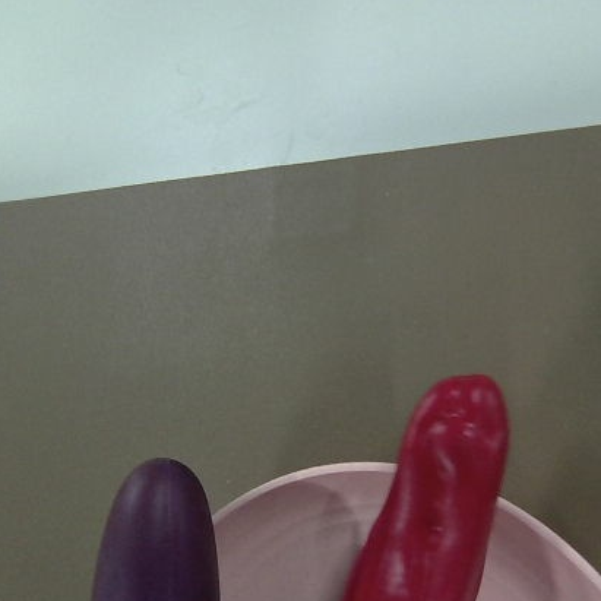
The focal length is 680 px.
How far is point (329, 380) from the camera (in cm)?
27.4
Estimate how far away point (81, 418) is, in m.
0.315
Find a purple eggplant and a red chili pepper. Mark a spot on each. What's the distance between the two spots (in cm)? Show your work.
Purple eggplant: at (152, 584), depth: about 20.0 cm
Red chili pepper: at (427, 553), depth: about 20.7 cm
Offset in the image plane: about 8.2 cm
Depth offset = 20.7 - 20.0 = 0.7 cm
Distance = sqrt(offset in the image plane^2 + depth offset^2) = sqrt(8.2^2 + 0.7^2) = 8.2 cm
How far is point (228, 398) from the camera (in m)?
0.289
